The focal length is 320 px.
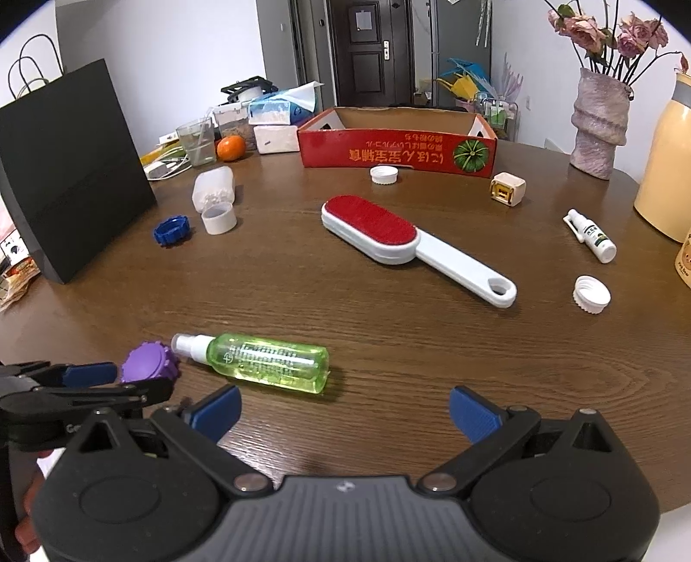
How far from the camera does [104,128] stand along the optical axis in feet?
1.186

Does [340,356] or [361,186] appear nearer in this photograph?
[340,356]

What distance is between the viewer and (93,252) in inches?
16.26

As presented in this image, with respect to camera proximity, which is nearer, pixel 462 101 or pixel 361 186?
pixel 361 186

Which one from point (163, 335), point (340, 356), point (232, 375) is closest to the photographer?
point (232, 375)

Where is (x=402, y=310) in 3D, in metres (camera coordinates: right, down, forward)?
(0.047, -0.001, 0.273)

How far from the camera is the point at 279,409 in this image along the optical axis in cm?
21.6

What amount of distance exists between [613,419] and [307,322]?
0.884ft

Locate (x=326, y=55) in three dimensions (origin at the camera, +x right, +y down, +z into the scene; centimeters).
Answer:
(-29.4, -356.4, 341.8)

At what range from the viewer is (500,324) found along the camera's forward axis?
0.253 m

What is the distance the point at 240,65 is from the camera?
2108 millimetres

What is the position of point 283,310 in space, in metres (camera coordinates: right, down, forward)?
(-0.057, -0.002, 0.284)

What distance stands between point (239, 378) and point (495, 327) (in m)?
0.208

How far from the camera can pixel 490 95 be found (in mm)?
1804

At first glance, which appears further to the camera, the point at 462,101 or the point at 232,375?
the point at 462,101

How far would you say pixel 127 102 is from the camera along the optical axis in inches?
92.70

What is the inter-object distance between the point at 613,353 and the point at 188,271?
0.452 meters

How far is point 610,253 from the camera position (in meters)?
0.286

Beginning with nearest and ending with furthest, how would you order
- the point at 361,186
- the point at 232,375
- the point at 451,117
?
the point at 232,375
the point at 361,186
the point at 451,117

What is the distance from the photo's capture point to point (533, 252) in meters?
0.319

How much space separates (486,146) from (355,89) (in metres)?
4.653

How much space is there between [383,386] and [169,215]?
17.85 inches

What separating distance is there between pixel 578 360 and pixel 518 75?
2263 mm
